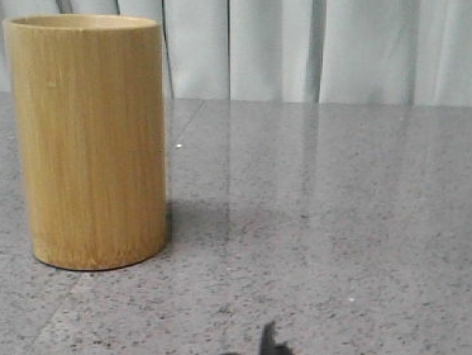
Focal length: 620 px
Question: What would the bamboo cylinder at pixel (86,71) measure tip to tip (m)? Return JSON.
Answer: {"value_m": 0.148}

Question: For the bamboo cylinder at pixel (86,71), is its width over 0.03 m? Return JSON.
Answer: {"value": true}

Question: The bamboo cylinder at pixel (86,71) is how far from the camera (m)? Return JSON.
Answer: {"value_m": 0.308}

